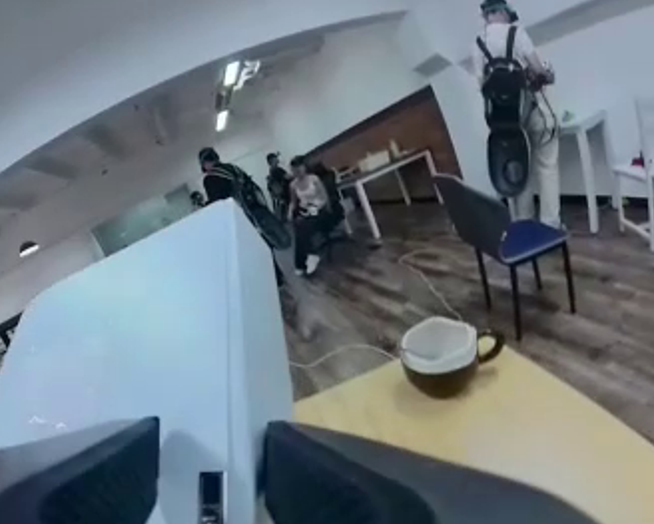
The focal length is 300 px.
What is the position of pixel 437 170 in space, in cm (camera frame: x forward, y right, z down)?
(424.1, 155.5, -123.6)

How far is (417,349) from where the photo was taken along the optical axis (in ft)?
1.435

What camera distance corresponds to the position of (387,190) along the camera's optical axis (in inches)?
214.46

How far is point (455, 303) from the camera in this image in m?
2.009

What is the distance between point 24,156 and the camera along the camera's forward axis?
60.19 inches

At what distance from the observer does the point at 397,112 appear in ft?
14.091

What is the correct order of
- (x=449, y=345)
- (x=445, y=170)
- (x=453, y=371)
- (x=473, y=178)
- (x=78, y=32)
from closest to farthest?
1. (x=453, y=371)
2. (x=449, y=345)
3. (x=78, y=32)
4. (x=473, y=178)
5. (x=445, y=170)

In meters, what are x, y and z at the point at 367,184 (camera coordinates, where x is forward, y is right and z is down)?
(5.856, 0.803, -1.457)

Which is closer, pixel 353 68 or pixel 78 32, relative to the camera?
pixel 78 32

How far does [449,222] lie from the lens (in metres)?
3.575

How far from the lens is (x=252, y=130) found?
5.586 metres

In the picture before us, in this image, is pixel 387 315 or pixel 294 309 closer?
pixel 387 315

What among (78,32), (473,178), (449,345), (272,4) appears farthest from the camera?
(473,178)

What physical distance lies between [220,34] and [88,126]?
1.376 m

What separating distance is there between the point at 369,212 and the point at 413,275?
147.8 centimetres

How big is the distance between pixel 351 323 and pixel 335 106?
14.306 feet

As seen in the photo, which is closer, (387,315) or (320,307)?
(387,315)

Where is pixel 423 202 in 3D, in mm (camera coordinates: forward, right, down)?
(4797, 1501, -903)

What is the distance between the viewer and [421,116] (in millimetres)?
3985

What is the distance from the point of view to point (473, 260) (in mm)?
2495

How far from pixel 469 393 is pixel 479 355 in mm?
57

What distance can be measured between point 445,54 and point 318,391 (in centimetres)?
332.3

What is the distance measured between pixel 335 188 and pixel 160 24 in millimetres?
2717
